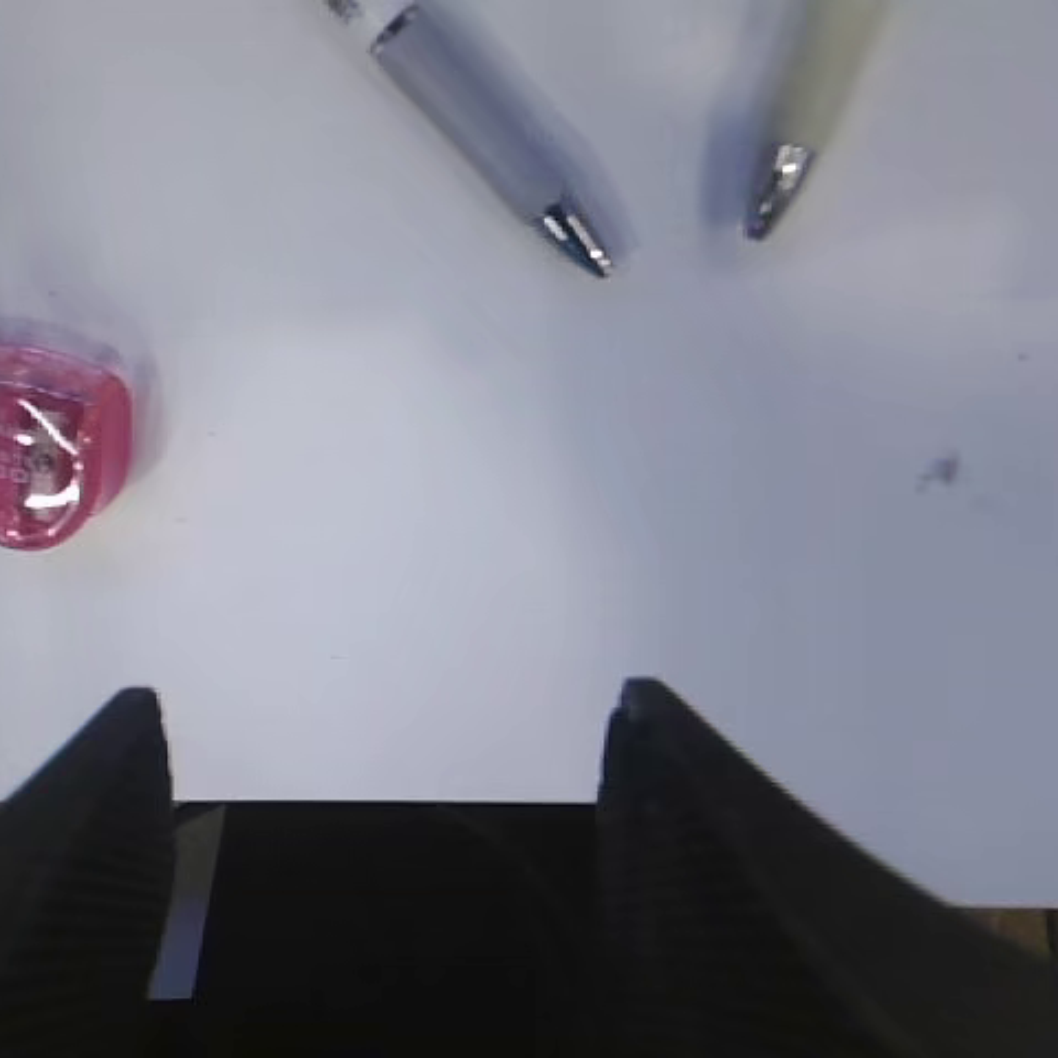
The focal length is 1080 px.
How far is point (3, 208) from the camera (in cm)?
22.0
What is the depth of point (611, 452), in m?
0.212
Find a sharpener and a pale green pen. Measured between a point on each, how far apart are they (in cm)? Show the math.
Sharpener: at (34, 441), depth ≈ 21.7 cm
Pale green pen: at (803, 100), depth ≈ 17.7 cm
Difference across the image ≈ 14.8 cm
Depth difference = 21.7 − 17.7 = 4.0 cm
Total distance = √(difference across the image² + depth difference²) = √(14.8² + 4.0²) = 15.3 cm
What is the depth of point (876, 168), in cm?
18.6
